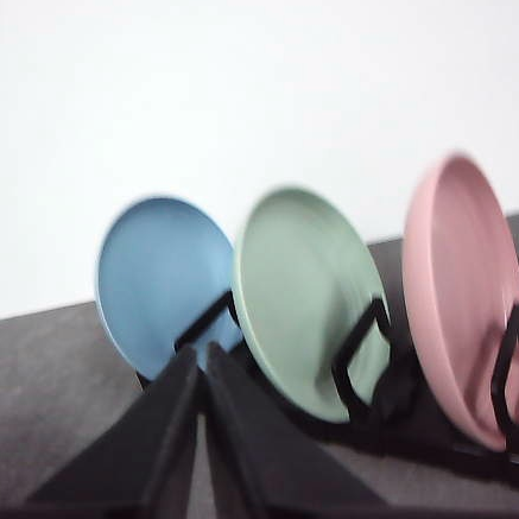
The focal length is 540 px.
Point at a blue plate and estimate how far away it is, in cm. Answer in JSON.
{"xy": [159, 282], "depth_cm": 57.6}
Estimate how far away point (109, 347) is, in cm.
72.3
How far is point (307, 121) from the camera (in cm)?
72.1
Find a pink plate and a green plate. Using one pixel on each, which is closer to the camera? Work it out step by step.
Pink plate: pixel (462, 293), depth: about 41.8 cm
Green plate: pixel (308, 305), depth: about 48.3 cm
Comparison: 41.8 < 48.3
Closer to the camera: pink plate
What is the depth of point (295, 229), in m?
0.497
